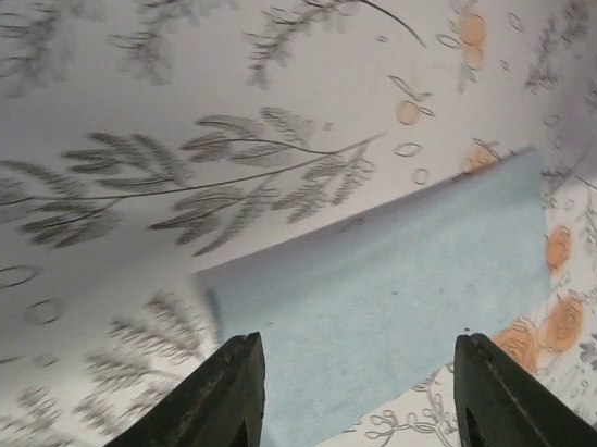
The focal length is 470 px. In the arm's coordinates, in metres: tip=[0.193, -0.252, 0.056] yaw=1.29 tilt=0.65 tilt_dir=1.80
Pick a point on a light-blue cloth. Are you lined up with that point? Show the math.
Light-blue cloth: at (398, 288)
Where the gripper would land if it went straight down: (261, 288)
Offset right in the image ≈ 0.051 m
Offset up in the image ≈ -0.010 m
Image right, in the arm's axes = (cos(yaw), sin(yaw)) = (cos(1.29), sin(1.29)) = (0.277, 0.961)
Image up, in the arm's axes = (-sin(yaw), cos(yaw)) = (-0.961, 0.277)
Move = offset right * image right + offset up * image up = 0.051 * (0.277, 0.961) + (-0.010) * (-0.961, 0.277) = (0.024, 0.046) m
Goal = tip + move = (0.193, -0.252) + (0.024, 0.046) = (0.217, -0.206) m
Distance to move = sqrt(0.024^2 + 0.046^2) = 0.052 m
Lined up (within 0.02 m)? 0.052 >= 0.02, so no
